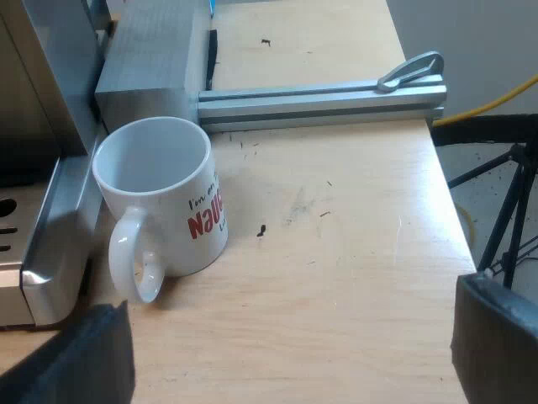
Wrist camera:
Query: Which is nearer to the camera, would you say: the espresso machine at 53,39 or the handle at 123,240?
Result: handle
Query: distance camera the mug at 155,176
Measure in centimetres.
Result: 41.4
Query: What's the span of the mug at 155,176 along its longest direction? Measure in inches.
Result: 4.7
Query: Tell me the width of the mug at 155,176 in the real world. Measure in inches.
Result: 3.0
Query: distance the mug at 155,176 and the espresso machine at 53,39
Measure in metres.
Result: 0.124
